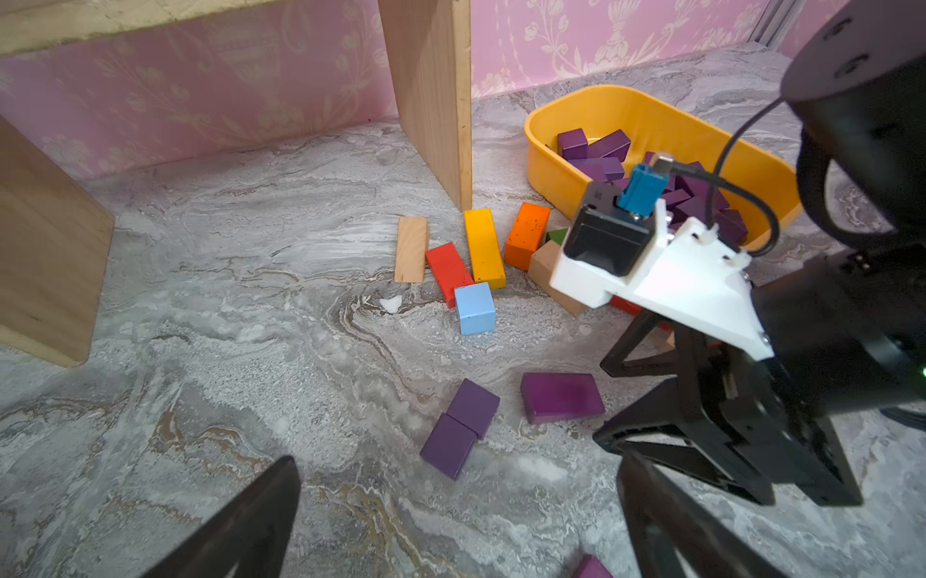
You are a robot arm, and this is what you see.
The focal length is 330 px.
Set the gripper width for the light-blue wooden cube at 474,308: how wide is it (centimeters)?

Somewhere near 3.0 cm.

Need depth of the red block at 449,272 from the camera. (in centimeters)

Looks like 30.8 cm.

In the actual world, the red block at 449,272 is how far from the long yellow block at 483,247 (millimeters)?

roughly 43 mm

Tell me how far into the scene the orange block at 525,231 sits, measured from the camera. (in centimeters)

Depth: 31.2 cm.

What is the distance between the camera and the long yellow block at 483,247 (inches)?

Estimated at 12.7 in.

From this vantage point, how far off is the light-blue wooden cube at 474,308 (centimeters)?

That's 26.8 cm.

